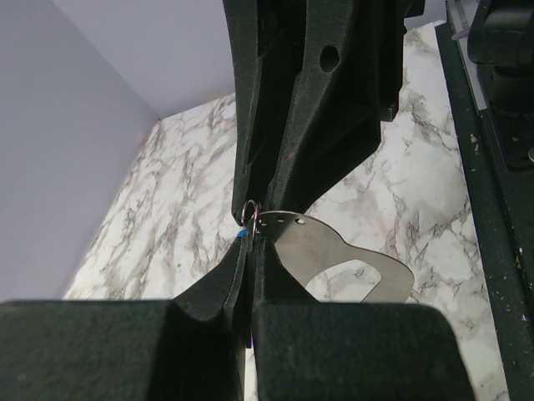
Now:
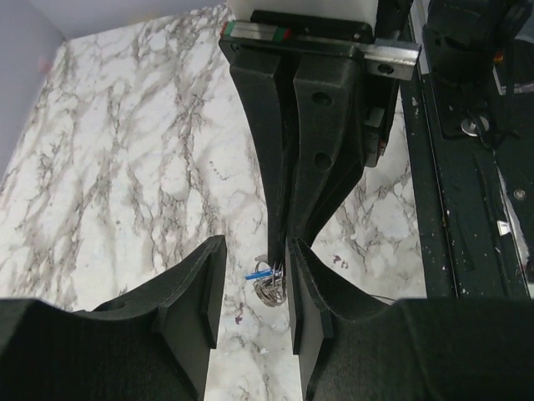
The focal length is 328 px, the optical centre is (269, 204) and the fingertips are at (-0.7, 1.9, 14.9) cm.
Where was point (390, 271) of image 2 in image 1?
[450, 318]
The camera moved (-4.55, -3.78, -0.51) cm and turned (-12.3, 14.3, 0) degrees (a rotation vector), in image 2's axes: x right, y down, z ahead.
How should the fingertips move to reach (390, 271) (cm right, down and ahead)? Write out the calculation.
Match in image 1: (450, 318)
Lens distortion: small
Without the rotation = (450, 318) rotated by (12.3, -14.3, 0) degrees = (349, 236)
Disparity in x = 349 - 390 = -41 px
Pixels from centre = 349 - 269 = 80 px
Depth = (focal length * move right - pixels from centre * move ahead) / disparity = (328 * (-4.55) - 80 * (-0.51)) / (-41) = (-1492.4 - (-40.8)) / (-41) = -1451.6 / (-41) = 35.4 cm
Right of the camera ≈ 13.2 cm
Down from the camera ≈ 7.3 cm
From the fingertips = (right, down, depth) - fingertips = (13.2, 7.3, 35.4) - (-0.7, 1.9, 14.9) = (13.9, 5.4, 20.5) cm
Would the fingertips close on that exact spot? no
